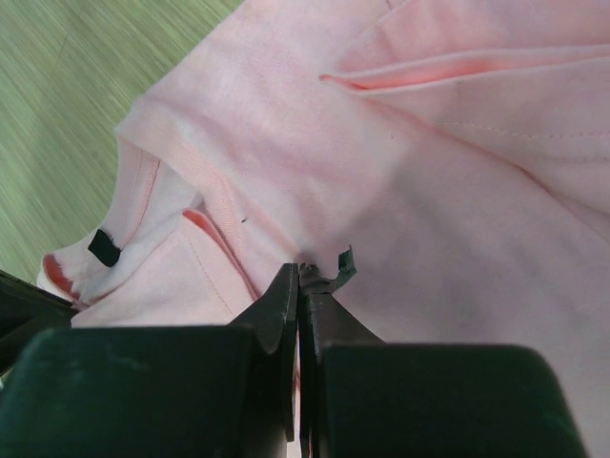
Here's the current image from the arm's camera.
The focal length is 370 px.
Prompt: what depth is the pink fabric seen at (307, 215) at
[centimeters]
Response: 14.7

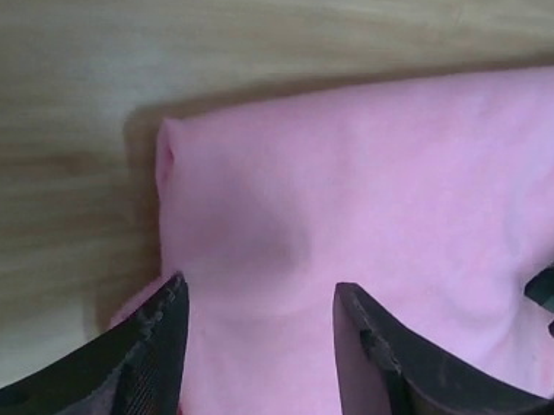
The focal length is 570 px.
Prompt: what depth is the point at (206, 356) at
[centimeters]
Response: 16.0

